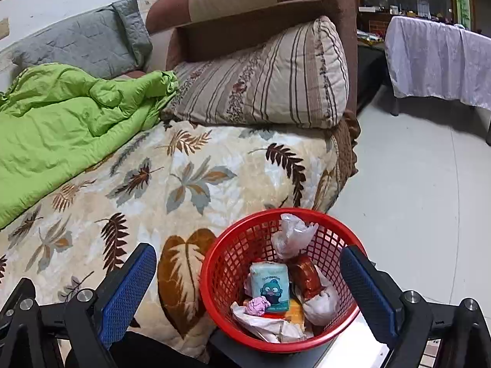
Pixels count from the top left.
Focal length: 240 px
<question>Please tell me the depth of the light blue tissue pack as seen from the camera.</question>
<answer>approximately 31.4 centimeters</answer>
<question>Please tell me the depth of the pink crumpled scrap as seen from the camera.</question>
<answer>approximately 29.5 centimeters</answer>
<question>Please tell me the depth of the red-brown wrapper as seen from the camera.</question>
<answer>approximately 31.8 centimeters</answer>
